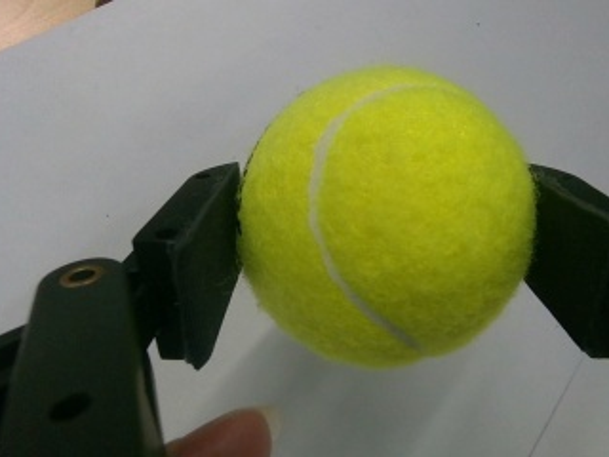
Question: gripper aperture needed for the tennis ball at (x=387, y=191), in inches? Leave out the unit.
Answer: 2.6

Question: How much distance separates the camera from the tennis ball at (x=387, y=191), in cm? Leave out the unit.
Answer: 7.9

